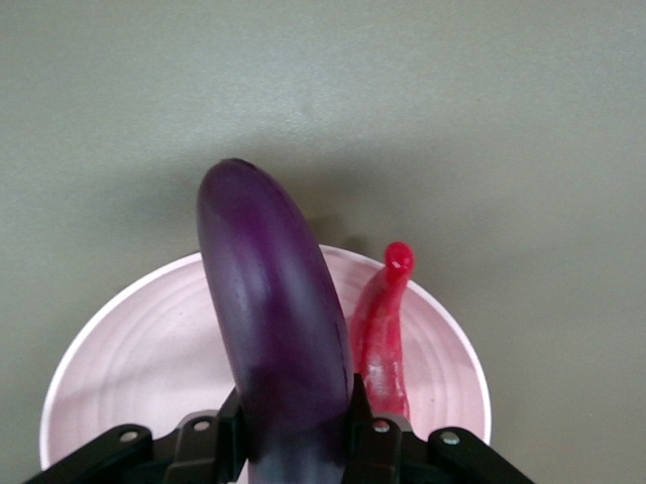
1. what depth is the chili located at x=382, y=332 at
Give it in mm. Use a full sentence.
From the look of it, the chili located at x=382, y=332 is 157 millimetres from the camera.
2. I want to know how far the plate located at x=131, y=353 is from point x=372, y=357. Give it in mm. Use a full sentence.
The straight-line distance between the plate located at x=131, y=353 and point x=372, y=357 is 104 millimetres.
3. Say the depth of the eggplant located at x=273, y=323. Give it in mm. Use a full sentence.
The eggplant located at x=273, y=323 has a depth from the camera of 101 millimetres.
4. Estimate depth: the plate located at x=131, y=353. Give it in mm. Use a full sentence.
Along the camera's viewing axis, the plate located at x=131, y=353 is 169 millimetres out.
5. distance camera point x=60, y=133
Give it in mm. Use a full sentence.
In this image, the depth of point x=60, y=133 is roughly 159 millimetres.
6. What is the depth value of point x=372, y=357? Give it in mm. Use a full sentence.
Seen from the camera, point x=372, y=357 lies at a depth of 158 millimetres.
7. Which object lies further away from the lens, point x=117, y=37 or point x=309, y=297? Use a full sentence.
Comparing how far point x=117, y=37 and point x=309, y=297 are from the camera, the farther is point x=117, y=37.
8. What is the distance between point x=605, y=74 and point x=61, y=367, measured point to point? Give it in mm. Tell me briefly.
Straight-line distance, point x=605, y=74 to point x=61, y=367: 264 millimetres.
